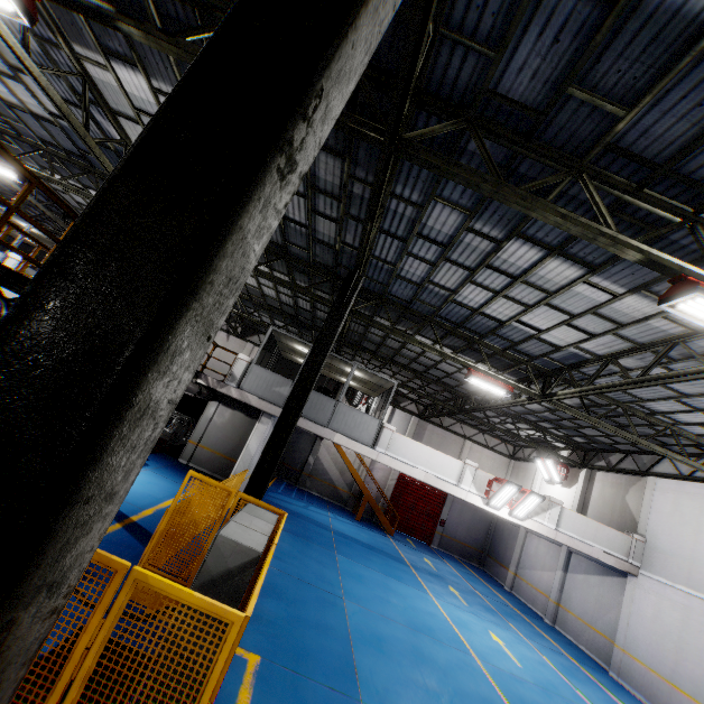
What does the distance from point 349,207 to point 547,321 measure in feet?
20.8

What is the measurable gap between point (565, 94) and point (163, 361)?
20.4 ft

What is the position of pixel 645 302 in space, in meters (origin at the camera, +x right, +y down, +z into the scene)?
(6.43, -1.09, 7.85)

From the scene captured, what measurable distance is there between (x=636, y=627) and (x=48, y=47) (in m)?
25.8

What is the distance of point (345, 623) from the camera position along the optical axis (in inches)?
342

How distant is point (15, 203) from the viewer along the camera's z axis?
17.3 feet

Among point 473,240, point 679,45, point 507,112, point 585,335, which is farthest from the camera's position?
point 585,335

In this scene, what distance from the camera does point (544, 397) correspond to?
12.6 metres

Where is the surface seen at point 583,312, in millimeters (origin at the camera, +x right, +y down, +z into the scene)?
(5824, -999, 9005)

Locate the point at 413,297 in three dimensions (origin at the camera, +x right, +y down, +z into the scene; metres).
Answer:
(2.04, -1.82, 11.99)

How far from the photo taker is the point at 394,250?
10.0 meters

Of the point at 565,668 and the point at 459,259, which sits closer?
the point at 459,259

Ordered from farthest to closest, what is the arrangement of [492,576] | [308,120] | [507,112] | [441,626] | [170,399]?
[492,576], [441,626], [507,112], [308,120], [170,399]

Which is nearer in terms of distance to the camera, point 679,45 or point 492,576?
point 679,45

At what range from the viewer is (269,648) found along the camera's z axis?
651 cm

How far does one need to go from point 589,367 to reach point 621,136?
329 inches

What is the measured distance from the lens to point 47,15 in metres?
7.20

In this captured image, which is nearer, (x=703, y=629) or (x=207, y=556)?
(x=207, y=556)

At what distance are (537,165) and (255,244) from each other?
20.6 feet

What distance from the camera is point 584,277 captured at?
308 inches

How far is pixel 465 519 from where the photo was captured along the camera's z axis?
1029 inches

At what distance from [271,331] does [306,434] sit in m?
12.5

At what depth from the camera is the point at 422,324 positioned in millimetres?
12914
